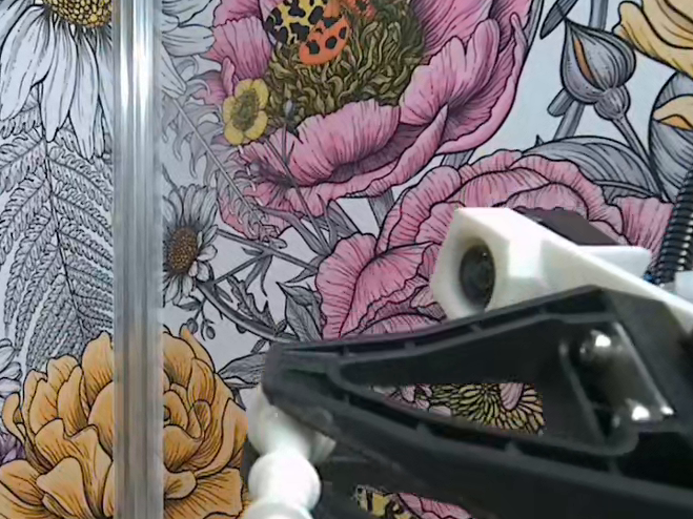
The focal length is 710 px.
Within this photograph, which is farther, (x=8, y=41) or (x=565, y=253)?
(x=8, y=41)

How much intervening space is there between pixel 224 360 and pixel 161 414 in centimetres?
10.6

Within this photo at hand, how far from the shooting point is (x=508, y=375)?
0.168 meters

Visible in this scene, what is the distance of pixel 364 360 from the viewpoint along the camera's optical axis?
15.2 centimetres

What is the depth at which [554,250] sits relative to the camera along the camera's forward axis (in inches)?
8.62

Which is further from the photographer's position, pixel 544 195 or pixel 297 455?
pixel 544 195

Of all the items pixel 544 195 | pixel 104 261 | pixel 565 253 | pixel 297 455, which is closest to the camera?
pixel 297 455

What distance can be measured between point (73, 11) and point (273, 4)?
20.9 centimetres

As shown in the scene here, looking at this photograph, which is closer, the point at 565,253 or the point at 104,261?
the point at 565,253

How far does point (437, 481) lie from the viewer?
13.3 centimetres

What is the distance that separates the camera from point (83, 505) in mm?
705

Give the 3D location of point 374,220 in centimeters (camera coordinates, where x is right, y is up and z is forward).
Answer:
(1.8, 3.3, 64.8)

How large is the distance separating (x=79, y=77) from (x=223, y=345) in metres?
0.301

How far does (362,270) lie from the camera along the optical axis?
2.143ft

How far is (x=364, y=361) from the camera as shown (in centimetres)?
15.2

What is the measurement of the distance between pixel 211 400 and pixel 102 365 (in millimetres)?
124

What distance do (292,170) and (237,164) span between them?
0.215 ft

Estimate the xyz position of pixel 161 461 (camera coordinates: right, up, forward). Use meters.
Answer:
(-0.208, -0.208, 0.757)

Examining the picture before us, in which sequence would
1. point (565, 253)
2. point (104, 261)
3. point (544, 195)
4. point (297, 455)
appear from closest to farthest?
point (297, 455) → point (565, 253) → point (544, 195) → point (104, 261)

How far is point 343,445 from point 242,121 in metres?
0.595

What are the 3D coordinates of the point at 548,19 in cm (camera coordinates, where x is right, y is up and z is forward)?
(14.6, 17.2, 58.2)

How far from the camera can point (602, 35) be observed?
0.567 metres

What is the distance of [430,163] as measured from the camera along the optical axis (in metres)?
0.624
